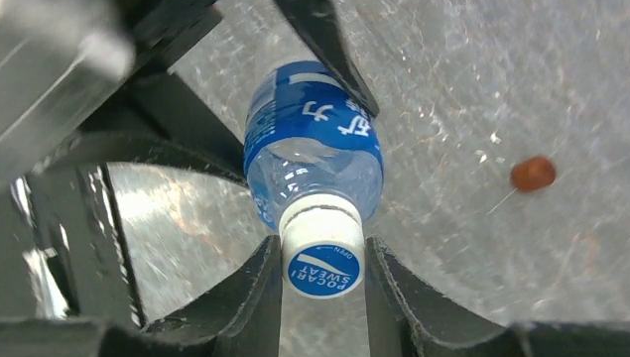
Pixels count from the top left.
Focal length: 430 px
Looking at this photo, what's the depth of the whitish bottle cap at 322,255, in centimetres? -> 13.9 centimetres
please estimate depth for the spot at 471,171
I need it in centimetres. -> 40.2 centimetres
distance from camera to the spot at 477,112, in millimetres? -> 417 millimetres
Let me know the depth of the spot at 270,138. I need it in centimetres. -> 17.5 centimetres
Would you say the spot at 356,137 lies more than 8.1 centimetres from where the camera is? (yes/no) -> Yes
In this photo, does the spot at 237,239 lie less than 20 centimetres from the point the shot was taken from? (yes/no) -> No
